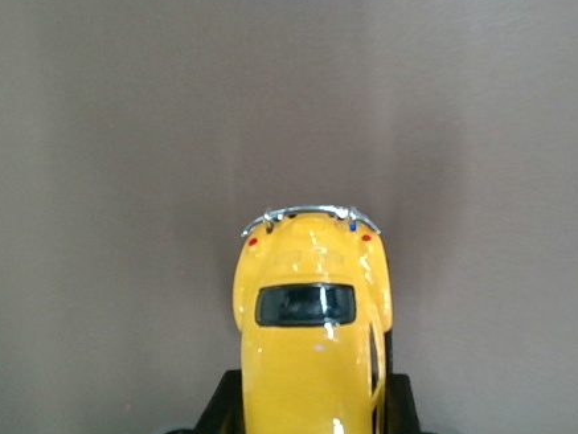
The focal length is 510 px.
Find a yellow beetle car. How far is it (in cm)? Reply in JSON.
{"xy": [311, 283], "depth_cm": 13.7}
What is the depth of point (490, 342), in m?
0.184
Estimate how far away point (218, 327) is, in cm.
18.8
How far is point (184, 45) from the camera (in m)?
0.173
